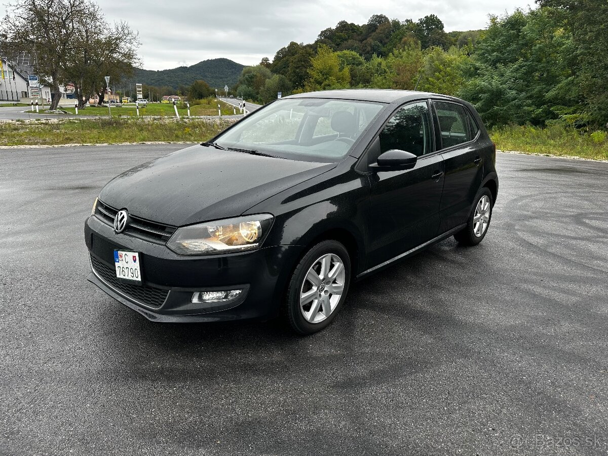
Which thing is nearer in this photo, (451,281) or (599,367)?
(599,367)

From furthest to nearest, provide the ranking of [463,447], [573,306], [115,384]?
[573,306], [115,384], [463,447]

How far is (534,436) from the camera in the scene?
2396 mm

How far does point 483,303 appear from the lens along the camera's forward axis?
4039 mm

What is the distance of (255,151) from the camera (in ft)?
13.1

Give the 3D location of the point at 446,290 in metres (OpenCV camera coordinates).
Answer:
(1.31, 0.58, 4.30)

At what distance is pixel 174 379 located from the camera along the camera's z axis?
2836 mm

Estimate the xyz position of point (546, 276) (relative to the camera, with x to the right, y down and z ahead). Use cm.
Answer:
(245, 49, 471)

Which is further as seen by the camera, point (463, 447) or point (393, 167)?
point (393, 167)

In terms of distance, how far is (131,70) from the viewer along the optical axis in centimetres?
5150

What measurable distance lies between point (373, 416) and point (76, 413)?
160 centimetres

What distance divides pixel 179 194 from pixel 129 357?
112cm

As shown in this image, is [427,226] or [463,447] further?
[427,226]

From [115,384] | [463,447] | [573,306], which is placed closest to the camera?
[463,447]

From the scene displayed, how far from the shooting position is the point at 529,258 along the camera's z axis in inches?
207

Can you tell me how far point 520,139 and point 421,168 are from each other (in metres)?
20.0

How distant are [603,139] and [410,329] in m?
20.2

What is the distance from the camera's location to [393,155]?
3572mm

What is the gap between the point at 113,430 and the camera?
238 cm

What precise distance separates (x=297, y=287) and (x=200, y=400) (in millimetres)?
916

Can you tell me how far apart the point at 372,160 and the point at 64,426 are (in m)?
2.65

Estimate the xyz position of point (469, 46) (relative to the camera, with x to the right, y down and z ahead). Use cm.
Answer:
(1398, -1526, 3934)

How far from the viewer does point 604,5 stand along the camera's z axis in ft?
68.0
